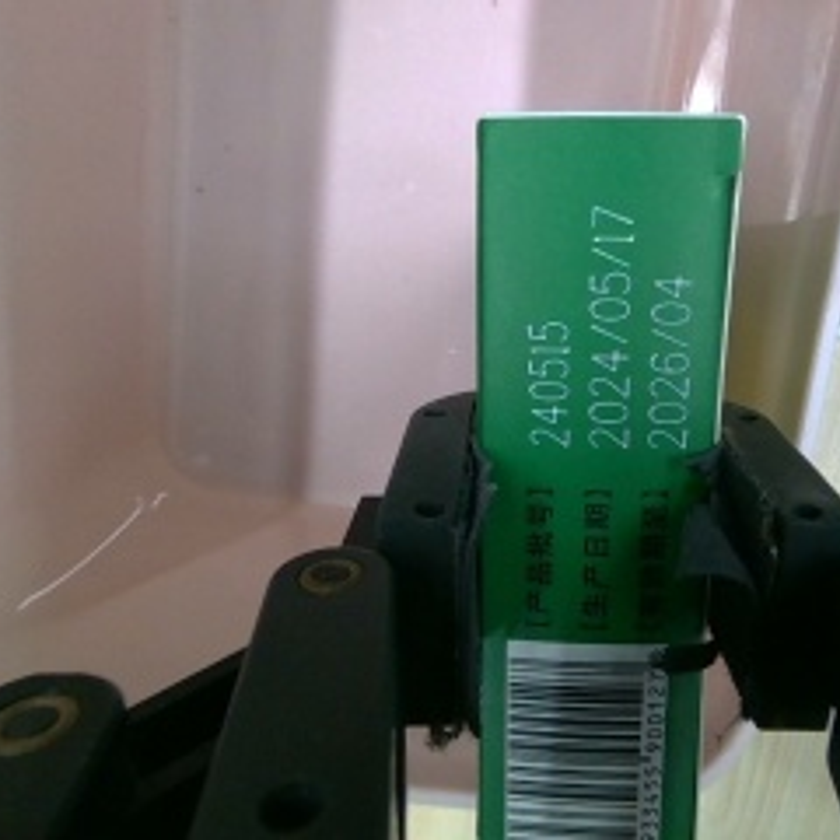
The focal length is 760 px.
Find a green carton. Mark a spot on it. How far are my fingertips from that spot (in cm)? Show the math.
Where the fingertips would meet: pixel (582, 470), depth ~ 11.4 cm
Green carton: pixel (610, 435), depth ~ 9.0 cm
Forward = object depth - fingertip depth = 9.0 - 11.4 = -2.4 cm
Right of the fingertips ~ 0.1 cm
Down from the fingertips ~ -0.6 cm
Straight-line distance = sqrt(forward**2 + right**2 + down**2) = sqrt((-2.4)**2 + 0.1**2 + (-0.6)**2) = 2.5 cm
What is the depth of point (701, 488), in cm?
9.1
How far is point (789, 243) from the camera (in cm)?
12.3
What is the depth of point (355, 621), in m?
0.066
